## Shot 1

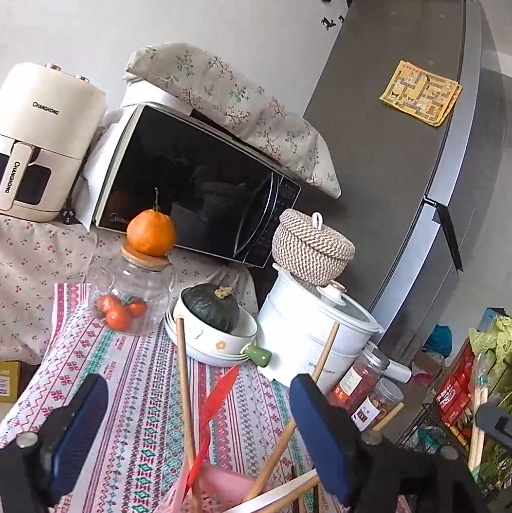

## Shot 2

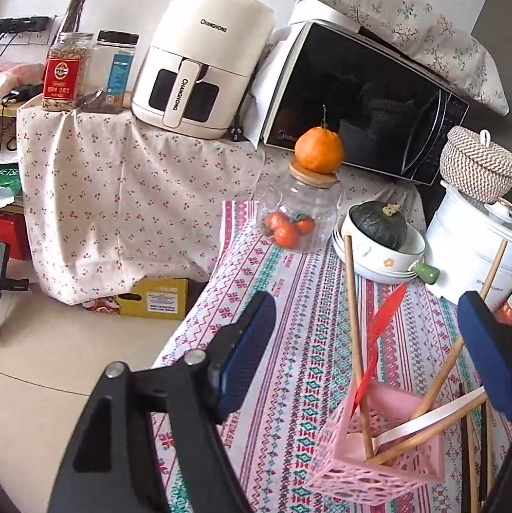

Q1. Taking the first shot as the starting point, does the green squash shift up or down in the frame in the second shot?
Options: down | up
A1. up

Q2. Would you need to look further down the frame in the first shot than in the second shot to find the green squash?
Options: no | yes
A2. yes

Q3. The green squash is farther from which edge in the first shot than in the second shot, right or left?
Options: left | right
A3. right

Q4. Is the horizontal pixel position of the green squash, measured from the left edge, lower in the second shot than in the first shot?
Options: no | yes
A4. no

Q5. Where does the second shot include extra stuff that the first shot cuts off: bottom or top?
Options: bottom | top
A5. bottom

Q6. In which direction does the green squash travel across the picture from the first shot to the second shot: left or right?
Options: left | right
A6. right

